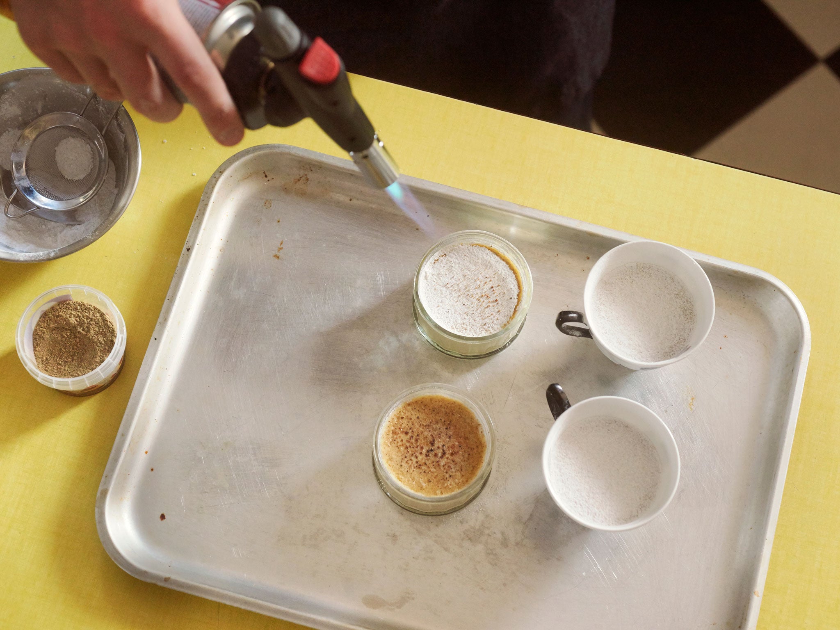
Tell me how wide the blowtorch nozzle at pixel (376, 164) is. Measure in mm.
20
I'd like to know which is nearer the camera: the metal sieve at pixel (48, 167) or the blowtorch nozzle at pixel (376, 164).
blowtorch nozzle
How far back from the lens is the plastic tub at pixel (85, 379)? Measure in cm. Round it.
63
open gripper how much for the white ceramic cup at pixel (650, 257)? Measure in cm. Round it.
9
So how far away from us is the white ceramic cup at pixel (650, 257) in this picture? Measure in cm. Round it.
64
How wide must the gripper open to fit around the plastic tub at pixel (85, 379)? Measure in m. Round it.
0.08
